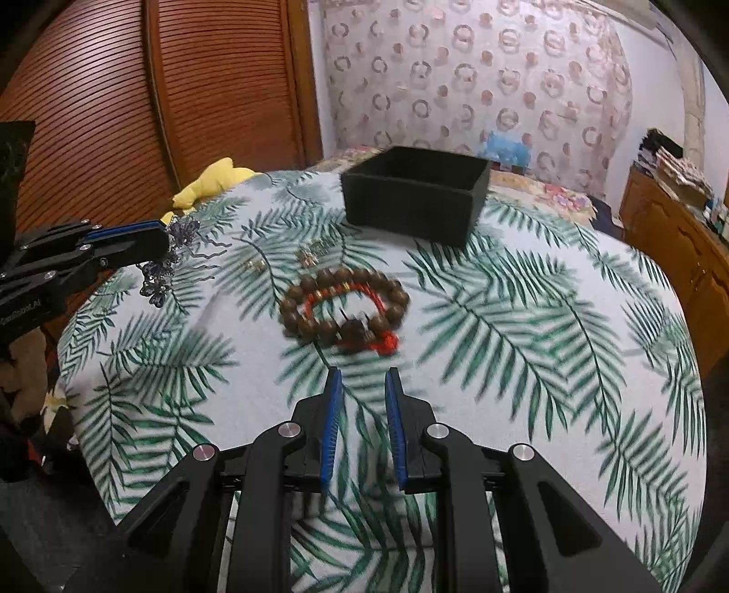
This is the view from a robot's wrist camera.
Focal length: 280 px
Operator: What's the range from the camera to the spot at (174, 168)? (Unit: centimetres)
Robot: 73.9 cm.
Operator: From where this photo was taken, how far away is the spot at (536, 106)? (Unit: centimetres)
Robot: 126.0 cm.
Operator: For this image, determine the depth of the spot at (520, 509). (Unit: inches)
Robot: 1.9 in.
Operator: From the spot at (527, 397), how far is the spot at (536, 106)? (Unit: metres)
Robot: 2.113 m.
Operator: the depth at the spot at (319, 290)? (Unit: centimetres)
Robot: 21.1 cm.
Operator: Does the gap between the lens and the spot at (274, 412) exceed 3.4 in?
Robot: Yes.
